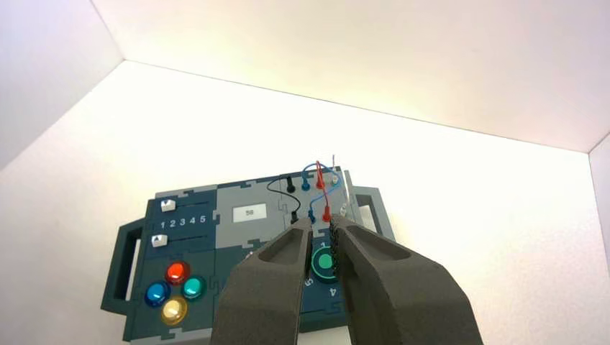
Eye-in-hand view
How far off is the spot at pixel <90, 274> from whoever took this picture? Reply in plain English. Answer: In this image, the depth of the spot at pixel <90, 274> is roughly 48.3 centimetres.
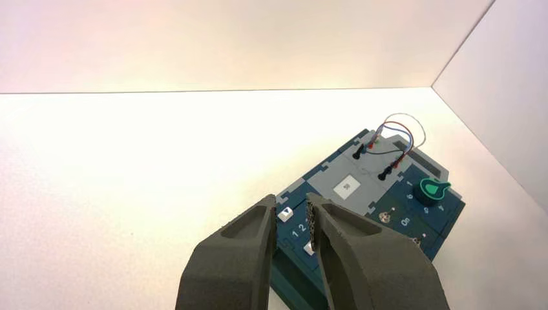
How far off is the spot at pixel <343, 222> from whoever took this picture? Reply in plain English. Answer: In this image, the depth of the spot at pixel <343, 222> is roughly 9.8 centimetres.
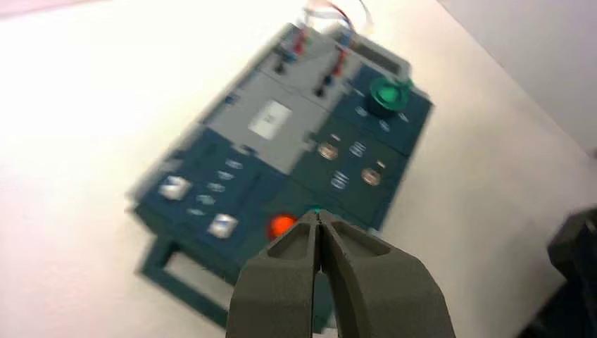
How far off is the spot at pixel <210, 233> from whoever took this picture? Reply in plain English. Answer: In this image, the depth of the spot at pixel <210, 233> is roughly 27.1 centimetres.
